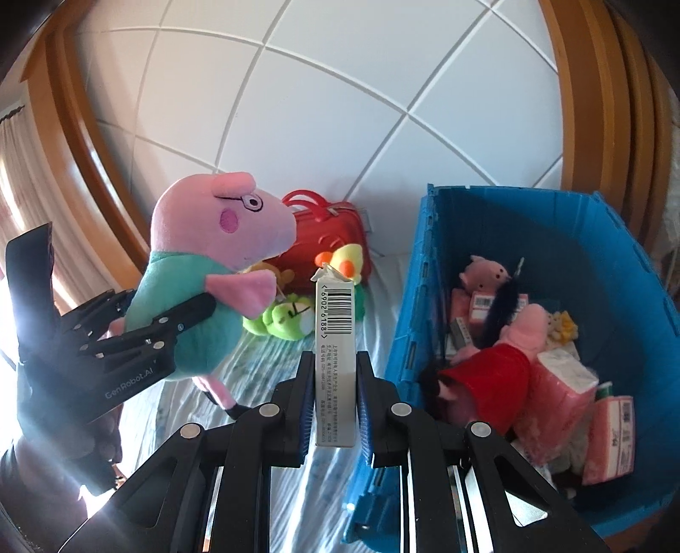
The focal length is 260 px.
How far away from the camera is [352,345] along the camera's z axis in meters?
0.107

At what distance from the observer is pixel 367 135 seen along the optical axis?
62.0 cm

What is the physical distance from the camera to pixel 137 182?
50.4 cm

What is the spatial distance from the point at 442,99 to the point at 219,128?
58.0cm

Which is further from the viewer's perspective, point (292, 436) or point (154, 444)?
point (154, 444)

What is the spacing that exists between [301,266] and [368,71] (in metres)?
0.551

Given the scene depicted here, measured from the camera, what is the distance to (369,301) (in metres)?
0.703

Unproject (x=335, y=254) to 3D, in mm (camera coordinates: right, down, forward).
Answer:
(-10, -76, 598)

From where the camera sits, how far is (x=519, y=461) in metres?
0.047

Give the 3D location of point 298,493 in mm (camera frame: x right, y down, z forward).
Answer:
(-80, 406, 404)

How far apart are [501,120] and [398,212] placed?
42.8 cm

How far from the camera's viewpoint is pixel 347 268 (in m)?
0.564

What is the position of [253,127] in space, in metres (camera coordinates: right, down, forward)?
(-0.229, -0.423, 0.582)

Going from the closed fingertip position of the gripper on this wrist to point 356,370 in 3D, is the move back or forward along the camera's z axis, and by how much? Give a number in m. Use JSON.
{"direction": "back", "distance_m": 0.026}

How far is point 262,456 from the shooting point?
2.25 inches

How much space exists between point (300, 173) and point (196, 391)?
698 mm

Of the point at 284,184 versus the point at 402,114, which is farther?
the point at 284,184

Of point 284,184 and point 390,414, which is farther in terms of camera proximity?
point 284,184

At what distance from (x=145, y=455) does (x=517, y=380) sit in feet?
2.805

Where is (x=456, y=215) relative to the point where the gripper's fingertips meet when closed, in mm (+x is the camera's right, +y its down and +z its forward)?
(254, -193, 394)

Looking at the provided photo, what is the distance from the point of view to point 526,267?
52.5 centimetres

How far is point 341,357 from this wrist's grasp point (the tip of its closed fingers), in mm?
26

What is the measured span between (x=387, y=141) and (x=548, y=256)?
0.506 meters

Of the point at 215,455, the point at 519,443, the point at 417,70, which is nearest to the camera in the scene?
the point at 215,455

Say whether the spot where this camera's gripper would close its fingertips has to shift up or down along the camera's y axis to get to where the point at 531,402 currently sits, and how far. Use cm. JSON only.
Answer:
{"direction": "down", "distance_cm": 9.4}

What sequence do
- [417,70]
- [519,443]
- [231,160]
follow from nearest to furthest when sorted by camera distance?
[519,443], [417,70], [231,160]

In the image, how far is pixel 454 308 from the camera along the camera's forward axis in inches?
18.59
